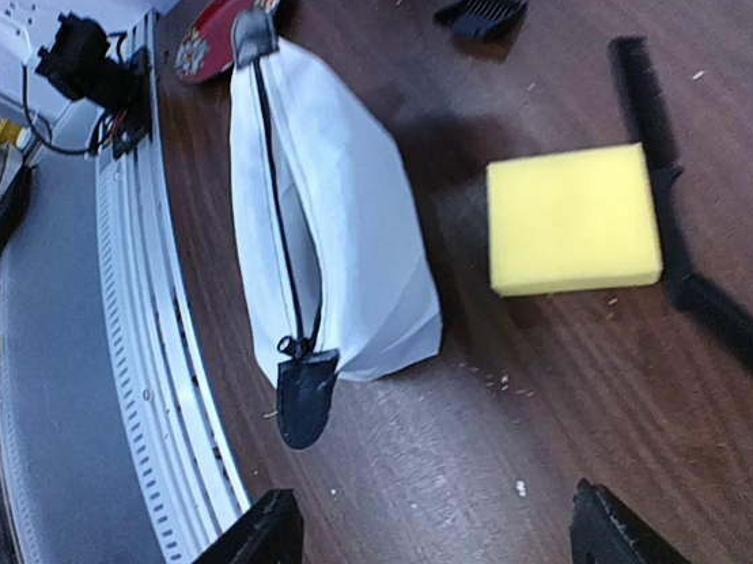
Which way is the yellow sponge block from the fingertips, left or right, and how far? Answer: 0.070 m right.
What planar move lines the claw up with the white pouch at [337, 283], no forward motion? Answer: 0.038 m left; 0.009 m up.
camera image wise should i go up or down to be aiming at the yellow sponge block Answer: Up.
find the forward offset of the white pouch from the fingertips along the gripper's pointing direction Answer: Approximately 0.100 m.
remaining fingertip advance to the yellow sponge block? Answer: Approximately 0.154 m.
